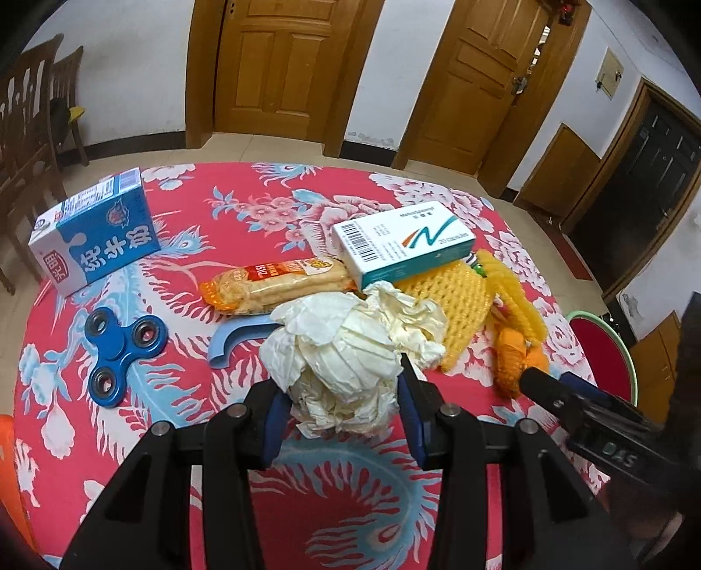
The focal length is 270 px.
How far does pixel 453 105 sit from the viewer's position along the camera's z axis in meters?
1.473

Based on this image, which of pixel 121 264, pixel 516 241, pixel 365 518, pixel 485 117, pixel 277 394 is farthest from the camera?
pixel 485 117

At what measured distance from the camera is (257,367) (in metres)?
0.151

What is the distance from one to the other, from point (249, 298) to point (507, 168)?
2216mm

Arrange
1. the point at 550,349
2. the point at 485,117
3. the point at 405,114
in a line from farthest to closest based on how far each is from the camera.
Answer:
the point at 485,117 → the point at 405,114 → the point at 550,349

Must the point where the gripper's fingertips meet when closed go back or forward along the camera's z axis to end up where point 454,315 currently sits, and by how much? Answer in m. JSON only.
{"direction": "forward", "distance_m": 0.043}

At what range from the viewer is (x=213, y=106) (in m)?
1.315

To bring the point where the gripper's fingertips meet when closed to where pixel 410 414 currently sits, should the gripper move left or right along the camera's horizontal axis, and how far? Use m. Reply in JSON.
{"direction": "right", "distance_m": 0.022}

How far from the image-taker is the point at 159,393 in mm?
122

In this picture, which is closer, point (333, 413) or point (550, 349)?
point (333, 413)

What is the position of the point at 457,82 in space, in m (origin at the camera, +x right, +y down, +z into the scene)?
(0.749, -1.416, 1.313)

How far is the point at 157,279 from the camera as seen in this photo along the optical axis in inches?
6.57

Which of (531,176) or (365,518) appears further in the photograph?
(531,176)

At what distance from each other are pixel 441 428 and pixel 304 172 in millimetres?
301

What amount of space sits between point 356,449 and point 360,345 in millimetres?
81

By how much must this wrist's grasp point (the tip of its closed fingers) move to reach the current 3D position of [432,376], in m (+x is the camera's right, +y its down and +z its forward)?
(0.059, 0.025, 0.042)

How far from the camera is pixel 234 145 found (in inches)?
55.46

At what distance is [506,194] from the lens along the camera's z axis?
6.107ft

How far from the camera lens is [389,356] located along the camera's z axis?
0.320ft

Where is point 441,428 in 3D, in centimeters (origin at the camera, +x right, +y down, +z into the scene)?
(2.9, 4.2, 7.1)

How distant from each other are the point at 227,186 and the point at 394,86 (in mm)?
1447

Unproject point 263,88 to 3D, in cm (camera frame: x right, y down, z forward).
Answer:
(-52.7, -127.4, 129.4)

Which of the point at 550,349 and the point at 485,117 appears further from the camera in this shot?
the point at 485,117

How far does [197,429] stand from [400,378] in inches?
3.04

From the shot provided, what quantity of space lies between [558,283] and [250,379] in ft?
6.255

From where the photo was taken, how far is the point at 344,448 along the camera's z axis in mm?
133

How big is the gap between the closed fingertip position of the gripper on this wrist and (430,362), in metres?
0.048
